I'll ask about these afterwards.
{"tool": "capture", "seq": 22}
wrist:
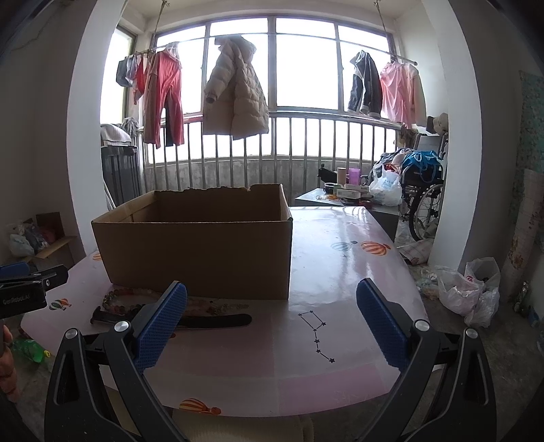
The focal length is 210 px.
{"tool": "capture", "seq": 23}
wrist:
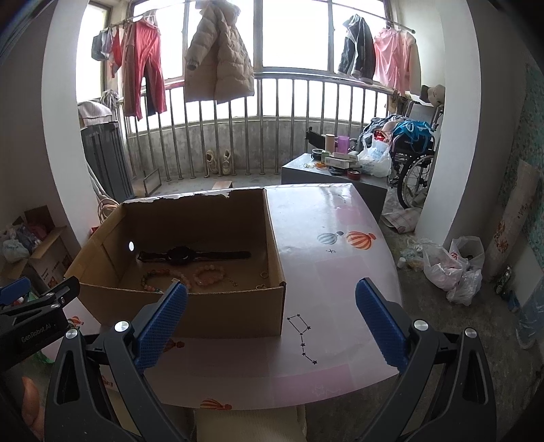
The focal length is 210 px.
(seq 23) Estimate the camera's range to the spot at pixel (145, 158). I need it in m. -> 1.889 meters.
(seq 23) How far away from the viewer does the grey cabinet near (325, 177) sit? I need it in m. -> 0.954 meters.
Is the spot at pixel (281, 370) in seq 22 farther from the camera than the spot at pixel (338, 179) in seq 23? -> No.
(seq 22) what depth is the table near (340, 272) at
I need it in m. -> 0.327 meters.
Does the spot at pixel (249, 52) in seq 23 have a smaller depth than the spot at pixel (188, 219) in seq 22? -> No.
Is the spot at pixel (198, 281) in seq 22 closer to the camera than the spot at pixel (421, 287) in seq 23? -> Yes.
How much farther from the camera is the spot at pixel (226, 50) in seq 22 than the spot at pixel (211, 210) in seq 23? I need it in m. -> 0.792 meters.
